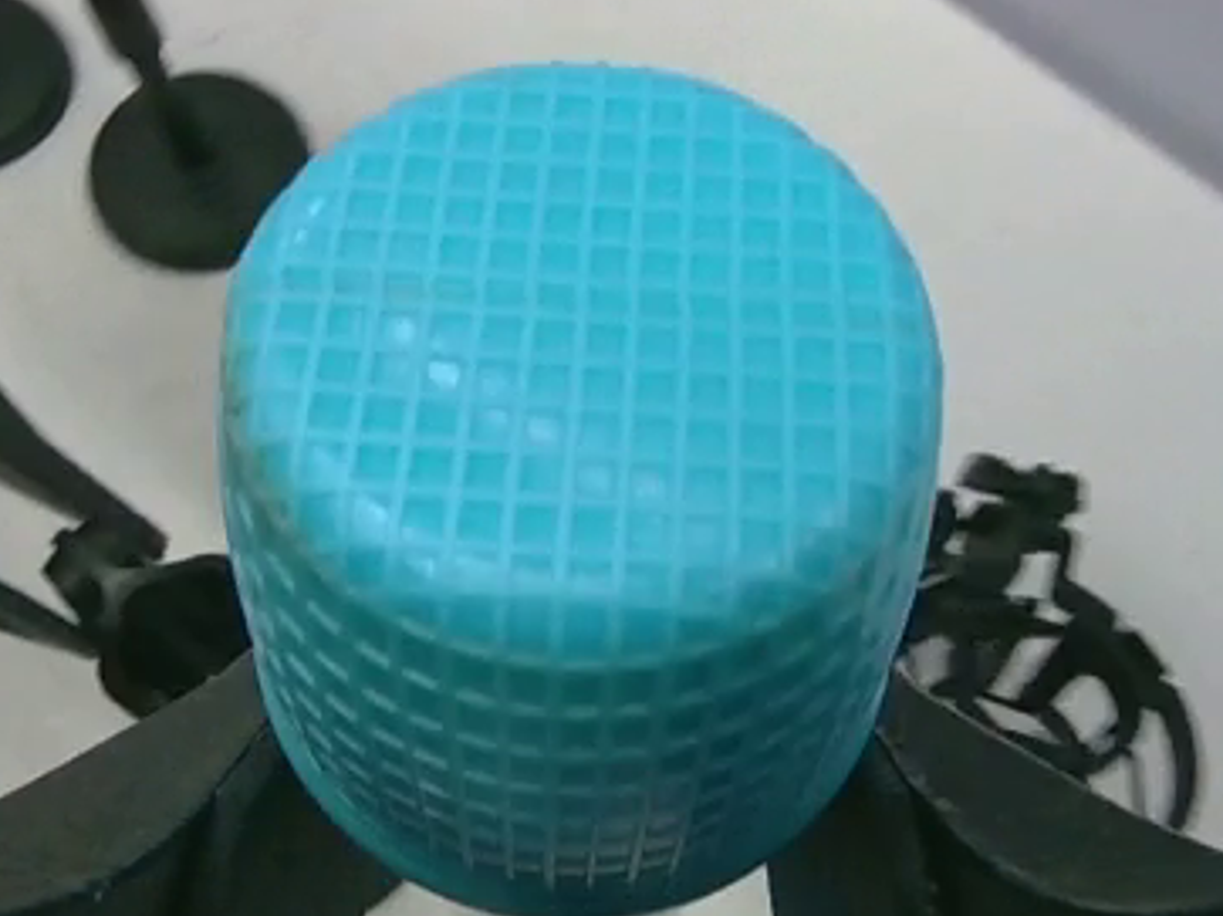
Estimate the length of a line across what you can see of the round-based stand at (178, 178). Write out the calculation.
Real span ≈ 10.4 cm
Opposite edges: (128, 250), (248, 82)
Apparent span = √((248 - 128)² + (250 - 82)²) = 206 px
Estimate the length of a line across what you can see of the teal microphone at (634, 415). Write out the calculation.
Real span ≈ 5.5 cm
Opposite edges: (290, 760), (864, 186)
Apparent span = √((864 - 290)² + (760 - 186)²) = 812 px
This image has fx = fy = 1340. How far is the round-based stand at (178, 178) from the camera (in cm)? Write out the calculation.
Depth = focal length × real span / apparent span = 1340 × 10.4 / 206 = 67.7 cm
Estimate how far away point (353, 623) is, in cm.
7.4
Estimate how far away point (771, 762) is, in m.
0.08
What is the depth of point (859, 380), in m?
0.08
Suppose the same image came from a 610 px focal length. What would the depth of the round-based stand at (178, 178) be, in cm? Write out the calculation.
Depth = focal length × real span / apparent span = 610 × 10.4 / 206 = 30.8 cm
